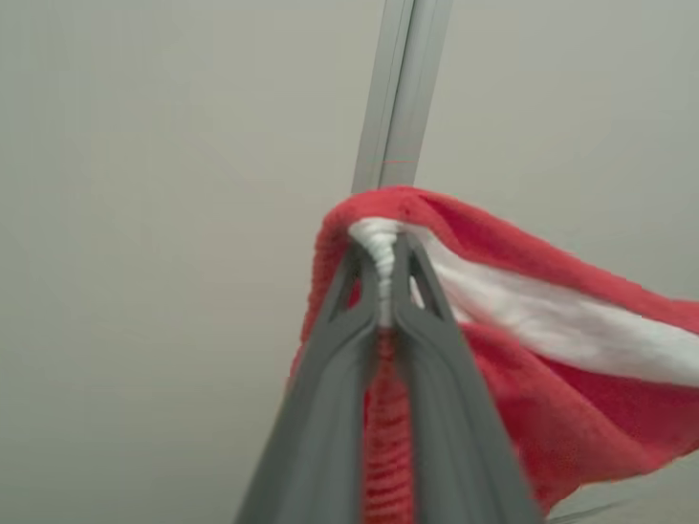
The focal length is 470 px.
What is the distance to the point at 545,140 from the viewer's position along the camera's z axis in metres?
0.52

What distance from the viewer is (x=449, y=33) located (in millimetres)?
449

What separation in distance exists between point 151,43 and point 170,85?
34mm

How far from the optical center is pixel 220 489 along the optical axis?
0.50 meters

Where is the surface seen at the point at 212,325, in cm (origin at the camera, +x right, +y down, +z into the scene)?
(-12.3, 5.6, 45.0)

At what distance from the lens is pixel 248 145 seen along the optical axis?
41.4 cm

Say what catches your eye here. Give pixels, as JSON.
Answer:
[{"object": "garment", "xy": [598, 365]}]

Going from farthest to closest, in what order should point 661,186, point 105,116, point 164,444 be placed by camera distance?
point 661,186
point 164,444
point 105,116

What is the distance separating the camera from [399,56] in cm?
44.2

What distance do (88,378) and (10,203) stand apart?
6.19 inches

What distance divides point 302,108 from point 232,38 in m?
0.08

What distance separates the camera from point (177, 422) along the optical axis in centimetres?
46.6

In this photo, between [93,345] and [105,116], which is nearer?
[105,116]

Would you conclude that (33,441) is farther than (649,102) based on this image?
No

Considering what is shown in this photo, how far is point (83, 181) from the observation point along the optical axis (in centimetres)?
38.1

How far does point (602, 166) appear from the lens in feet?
1.85

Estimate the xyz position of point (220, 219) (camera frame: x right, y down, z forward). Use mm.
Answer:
(-113, -39, 424)

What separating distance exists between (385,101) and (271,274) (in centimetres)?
20.1
